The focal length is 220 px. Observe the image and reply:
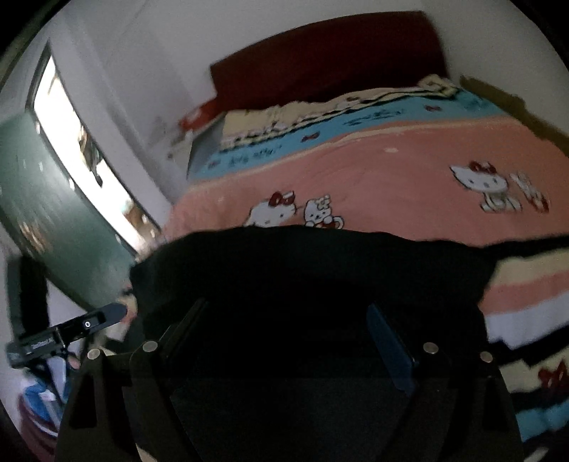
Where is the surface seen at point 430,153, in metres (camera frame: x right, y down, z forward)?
(0.382, -0.241, 0.468)

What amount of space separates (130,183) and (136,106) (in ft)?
1.583

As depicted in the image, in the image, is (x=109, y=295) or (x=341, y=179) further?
(x=109, y=295)

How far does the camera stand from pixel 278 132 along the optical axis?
0.957 metres

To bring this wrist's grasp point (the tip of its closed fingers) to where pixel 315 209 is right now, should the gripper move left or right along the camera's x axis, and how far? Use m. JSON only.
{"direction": "right", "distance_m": 0.057}

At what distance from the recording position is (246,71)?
1.019 meters

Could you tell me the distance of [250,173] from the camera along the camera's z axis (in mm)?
745

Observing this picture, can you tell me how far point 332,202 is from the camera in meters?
0.473

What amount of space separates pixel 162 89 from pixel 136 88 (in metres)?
0.228

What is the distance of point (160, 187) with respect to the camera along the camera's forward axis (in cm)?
109.0

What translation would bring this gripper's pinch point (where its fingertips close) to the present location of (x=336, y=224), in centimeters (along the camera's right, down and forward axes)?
(9.2, -7.3, 29.7)

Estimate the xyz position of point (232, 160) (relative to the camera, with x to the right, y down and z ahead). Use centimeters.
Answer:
(-26.0, -37.7, 93.4)

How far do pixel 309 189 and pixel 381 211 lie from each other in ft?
0.666

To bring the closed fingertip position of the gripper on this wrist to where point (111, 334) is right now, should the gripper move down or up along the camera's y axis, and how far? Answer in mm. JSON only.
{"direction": "down", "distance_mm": 219}

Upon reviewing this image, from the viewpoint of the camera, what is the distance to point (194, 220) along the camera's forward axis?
2.134 feet

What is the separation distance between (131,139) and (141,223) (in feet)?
6.128

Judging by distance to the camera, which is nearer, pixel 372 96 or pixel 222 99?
pixel 372 96

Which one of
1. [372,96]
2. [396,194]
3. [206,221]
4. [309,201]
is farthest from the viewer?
[372,96]

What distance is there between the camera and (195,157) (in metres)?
1.231

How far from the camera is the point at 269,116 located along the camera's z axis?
1.116 metres

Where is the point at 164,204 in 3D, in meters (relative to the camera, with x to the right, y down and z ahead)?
(-0.756, -0.230, 1.161)

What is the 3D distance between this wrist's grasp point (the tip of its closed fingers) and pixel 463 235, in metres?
0.344

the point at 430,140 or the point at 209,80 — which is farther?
the point at 209,80

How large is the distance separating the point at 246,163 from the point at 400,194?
64.5 cm

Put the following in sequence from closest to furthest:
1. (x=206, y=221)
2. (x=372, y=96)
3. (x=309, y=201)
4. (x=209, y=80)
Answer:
(x=309, y=201) → (x=206, y=221) → (x=372, y=96) → (x=209, y=80)

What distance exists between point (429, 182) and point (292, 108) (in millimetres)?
958

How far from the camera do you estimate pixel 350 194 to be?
1.542 ft
